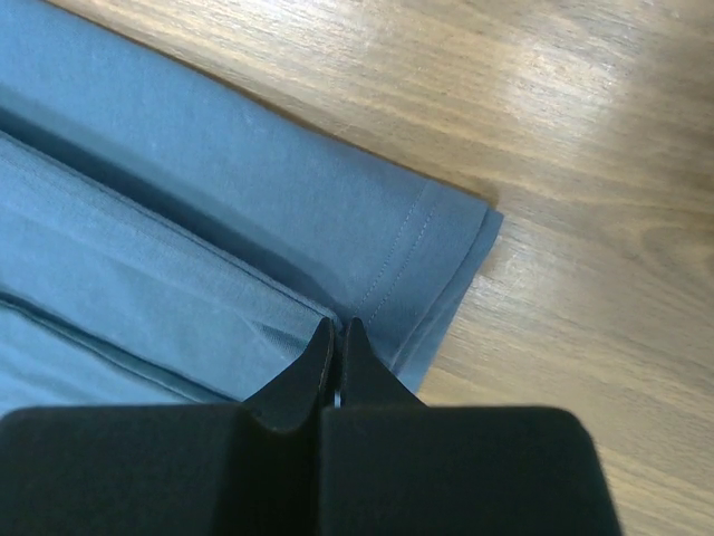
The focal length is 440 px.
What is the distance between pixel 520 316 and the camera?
0.555 feet

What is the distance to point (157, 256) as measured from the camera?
0.184 metres

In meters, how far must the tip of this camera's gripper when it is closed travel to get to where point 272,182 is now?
0.061

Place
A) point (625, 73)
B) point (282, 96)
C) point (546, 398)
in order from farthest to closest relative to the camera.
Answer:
point (546, 398)
point (282, 96)
point (625, 73)

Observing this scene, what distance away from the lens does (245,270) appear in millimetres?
179

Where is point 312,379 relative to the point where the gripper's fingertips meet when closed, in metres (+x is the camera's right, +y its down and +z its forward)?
(-0.005, 0.004, -0.056)

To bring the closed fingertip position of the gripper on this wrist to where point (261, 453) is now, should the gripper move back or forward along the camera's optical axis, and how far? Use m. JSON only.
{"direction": "back", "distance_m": 0.103}

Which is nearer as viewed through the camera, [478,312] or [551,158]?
[551,158]

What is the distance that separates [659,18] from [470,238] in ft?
0.265

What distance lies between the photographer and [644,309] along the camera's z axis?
158 mm

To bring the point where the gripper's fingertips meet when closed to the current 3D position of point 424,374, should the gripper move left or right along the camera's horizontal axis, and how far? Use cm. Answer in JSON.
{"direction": "right", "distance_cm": 3.3}

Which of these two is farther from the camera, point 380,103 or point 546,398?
point 546,398

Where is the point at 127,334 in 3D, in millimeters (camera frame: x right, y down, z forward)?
(-114, 31, 216)

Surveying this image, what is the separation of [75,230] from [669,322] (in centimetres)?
24.0

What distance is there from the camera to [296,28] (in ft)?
0.466

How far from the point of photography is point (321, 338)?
123mm

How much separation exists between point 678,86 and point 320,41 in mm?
109

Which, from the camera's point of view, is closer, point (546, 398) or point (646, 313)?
point (646, 313)

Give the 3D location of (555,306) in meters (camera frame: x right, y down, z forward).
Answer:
(0.073, 0.013, 0.165)

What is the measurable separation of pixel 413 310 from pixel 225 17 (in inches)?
4.77

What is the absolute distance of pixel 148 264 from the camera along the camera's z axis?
188mm

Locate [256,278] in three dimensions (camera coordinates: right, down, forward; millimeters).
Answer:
(-42, 3, 178)

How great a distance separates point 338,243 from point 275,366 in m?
0.075

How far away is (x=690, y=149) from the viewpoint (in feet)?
0.438

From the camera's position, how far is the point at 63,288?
211 mm

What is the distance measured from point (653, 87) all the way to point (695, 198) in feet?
0.126

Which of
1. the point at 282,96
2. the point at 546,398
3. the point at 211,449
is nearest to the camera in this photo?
the point at 211,449
